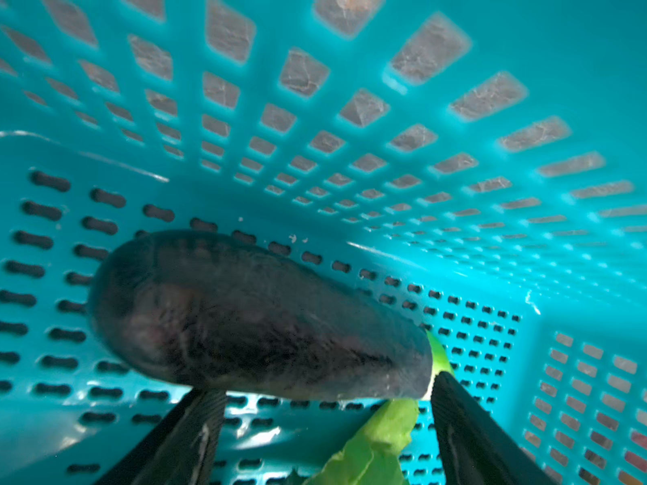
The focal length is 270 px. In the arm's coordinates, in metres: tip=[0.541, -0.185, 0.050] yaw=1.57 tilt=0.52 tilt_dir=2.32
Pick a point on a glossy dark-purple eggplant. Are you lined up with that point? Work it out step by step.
Glossy dark-purple eggplant: pixel (209, 312)
Where the gripper would land: (324, 390)
Error right in the image ≈ -0.035 m
Error up in the image ≈ 0.034 m
Image right, in the arm's axes = (cos(yaw), sin(yaw)) = (cos(1.57), sin(1.57)) = (0.001, 1.000)
Image up, in the arm's axes = (-sin(yaw), cos(yaw)) = (-1.000, 0.001)
Move = error right * image right + error up * image up = -0.035 * (0.001, 1.000) + 0.034 * (-1.000, 0.001) = (-0.034, -0.035) m
Target = tip + move = (0.541, -0.185) + (-0.034, -0.035) = (0.507, -0.220) m
Length of the move = sqrt((-0.034)^2 + (-0.035)^2) = 0.049 m
Lined up (within 0.02 m)? 0.049 >= 0.02, so no
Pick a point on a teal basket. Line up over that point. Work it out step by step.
Teal basket: pixel (468, 127)
Where the gripper would land: (324, 390)
Error right in the image ≈ 0.008 m
Error up in the image ≈ 0.073 m
Image right, in the arm's axes = (cos(yaw), sin(yaw)) = (cos(1.57), sin(1.57)) = (0.001, 1.000)
Image up, in the arm's axes = (-sin(yaw), cos(yaw)) = (-1.000, 0.001)
Move = error right * image right + error up * image up = 0.008 * (0.001, 1.000) + 0.073 * (-1.000, 0.001) = (-0.073, 0.008) m
Target = tip + move = (0.541, -0.185) + (-0.073, 0.008) = (0.468, -0.177) m
Length of the move = sqrt((-0.073)^2 + 0.008^2) = 0.073 m
Lined up before moving (within 0.02 m)? 0.073 >= 0.02, so no
